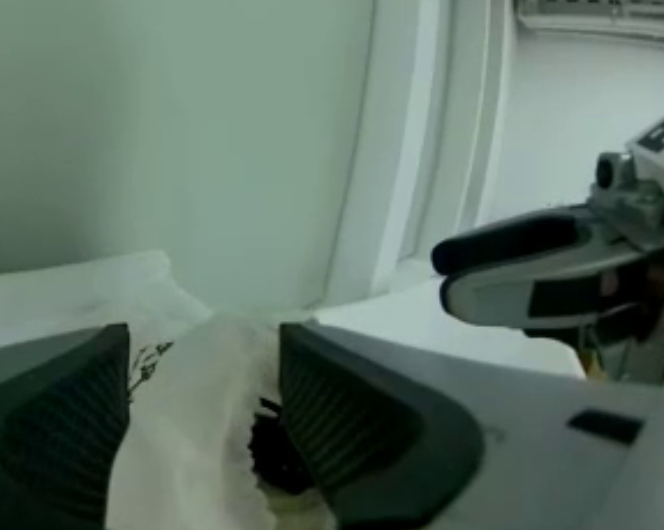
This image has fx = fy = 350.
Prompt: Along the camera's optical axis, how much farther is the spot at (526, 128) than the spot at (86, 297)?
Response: 350.8cm.

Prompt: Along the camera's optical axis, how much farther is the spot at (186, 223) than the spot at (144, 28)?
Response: 24.7cm.

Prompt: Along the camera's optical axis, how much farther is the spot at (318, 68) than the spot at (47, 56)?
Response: 54.8cm.

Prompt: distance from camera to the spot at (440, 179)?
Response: Estimated at 212.6cm.

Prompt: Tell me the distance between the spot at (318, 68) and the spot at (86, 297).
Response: About 81.0cm, straight-line.

